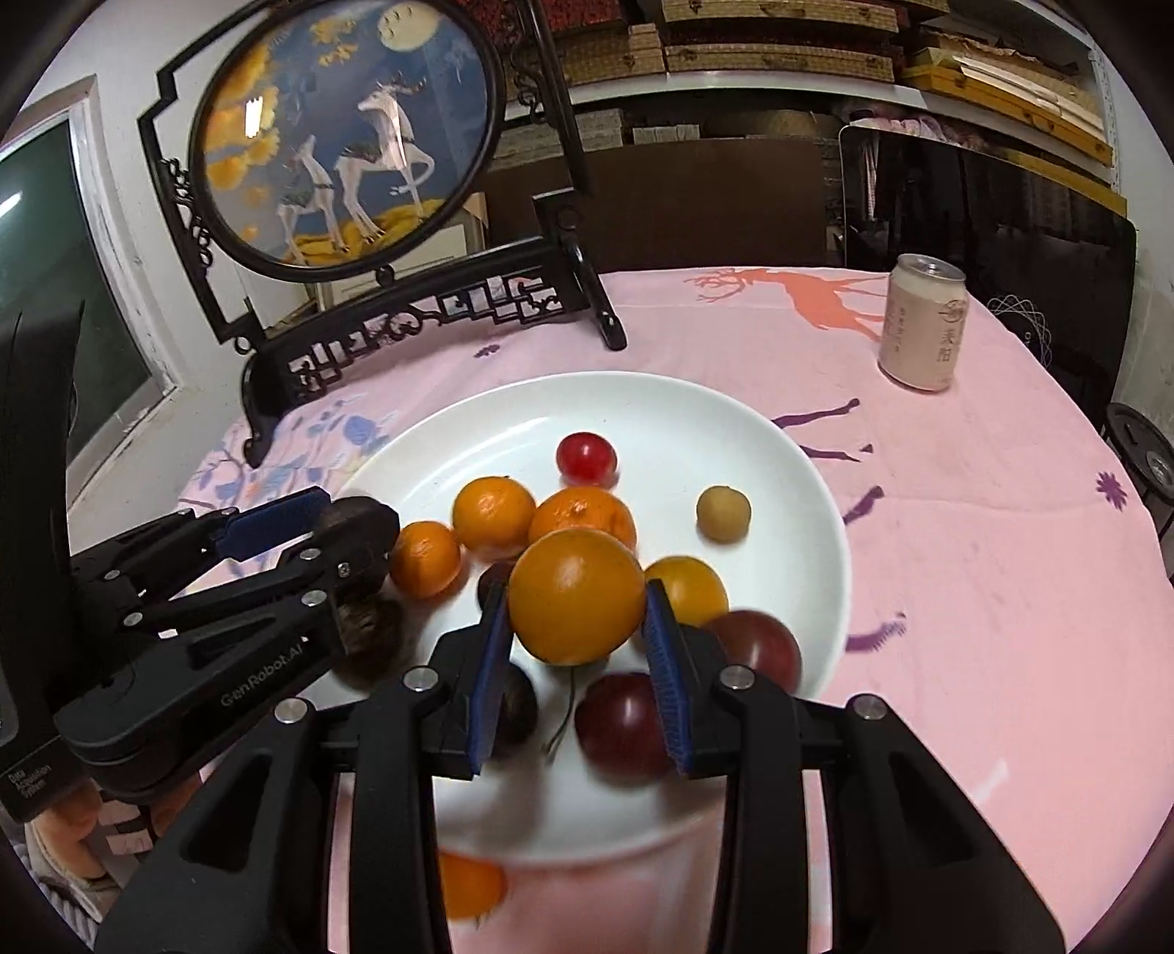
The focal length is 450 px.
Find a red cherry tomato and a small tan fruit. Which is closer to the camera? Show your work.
Red cherry tomato: at (585, 457), depth ≈ 22.5 cm
Small tan fruit: at (723, 514), depth ≈ 18.9 cm
Comparison: 18.9 < 22.5
Closer to the camera: small tan fruit
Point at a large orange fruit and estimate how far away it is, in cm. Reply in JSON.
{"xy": [577, 595], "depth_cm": 10.5}
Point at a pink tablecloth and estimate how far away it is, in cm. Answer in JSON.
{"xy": [954, 551], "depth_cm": 16.4}
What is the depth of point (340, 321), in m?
0.38
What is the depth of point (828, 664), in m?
0.12
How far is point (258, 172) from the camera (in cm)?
25.5
